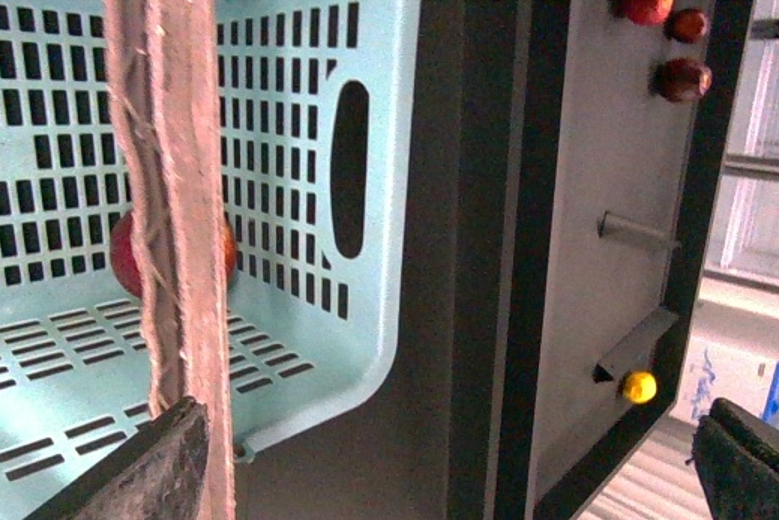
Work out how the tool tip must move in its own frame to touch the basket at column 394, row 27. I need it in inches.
left by 0.4 inches, up by 1.1 inches and forward by 11.2 inches
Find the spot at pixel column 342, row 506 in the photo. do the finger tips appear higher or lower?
higher
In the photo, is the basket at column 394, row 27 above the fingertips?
yes
